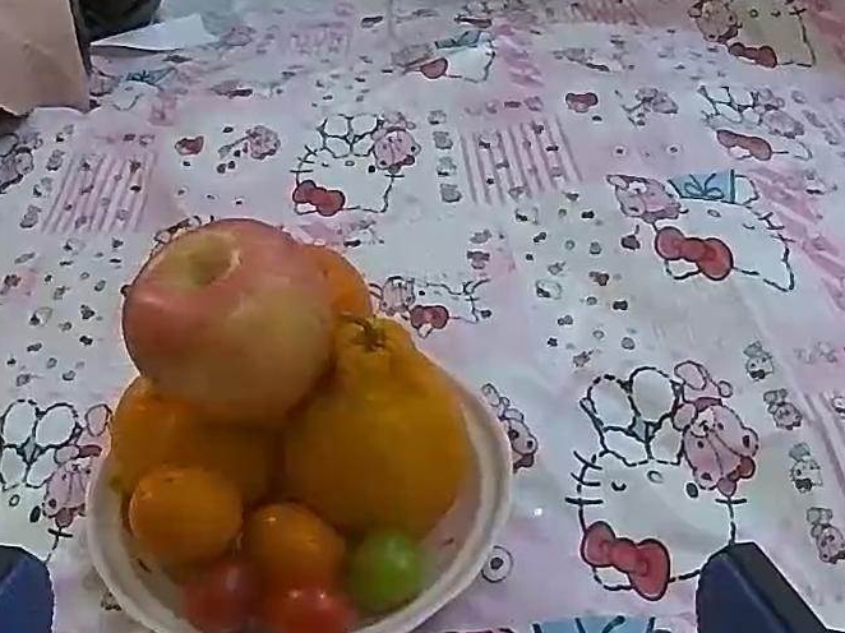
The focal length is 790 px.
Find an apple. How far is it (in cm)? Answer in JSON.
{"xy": [230, 312], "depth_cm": 27.7}
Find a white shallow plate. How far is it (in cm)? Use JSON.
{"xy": [465, 536], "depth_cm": 33.3}
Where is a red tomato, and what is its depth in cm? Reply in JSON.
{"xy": [224, 594], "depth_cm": 29.6}
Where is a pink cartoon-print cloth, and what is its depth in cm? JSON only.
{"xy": [798, 213], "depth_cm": 47.5}
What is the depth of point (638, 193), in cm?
51.4
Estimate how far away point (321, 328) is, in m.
0.30
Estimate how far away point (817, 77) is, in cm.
62.7
